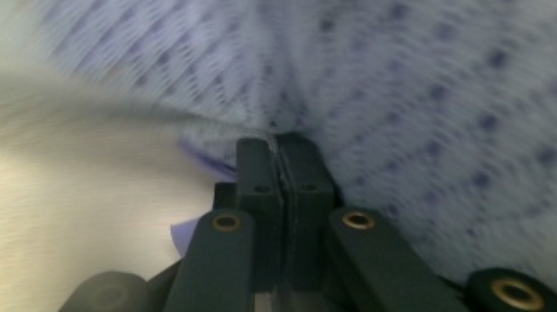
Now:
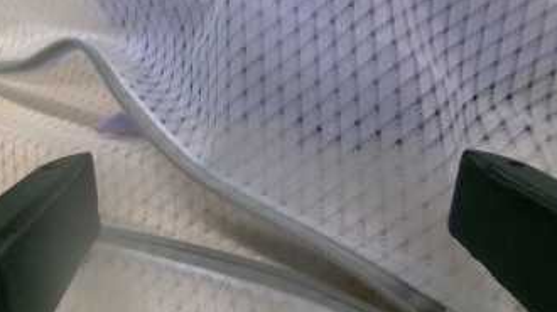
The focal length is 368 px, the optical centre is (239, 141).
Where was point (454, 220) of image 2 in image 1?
on the gripper
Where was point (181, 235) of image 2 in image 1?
out of view
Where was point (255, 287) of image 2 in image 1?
out of view
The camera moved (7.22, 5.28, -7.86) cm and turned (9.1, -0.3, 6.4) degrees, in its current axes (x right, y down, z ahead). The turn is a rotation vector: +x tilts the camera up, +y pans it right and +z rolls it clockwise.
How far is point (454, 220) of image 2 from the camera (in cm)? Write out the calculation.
Match in image 1: it moves with the camera, so can't triangulate
Depth by eye ≈ 8.9 cm
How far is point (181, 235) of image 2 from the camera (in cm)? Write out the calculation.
Match in image 1: out of view, so can't triangulate
Depth by eye ≈ 12.7 cm
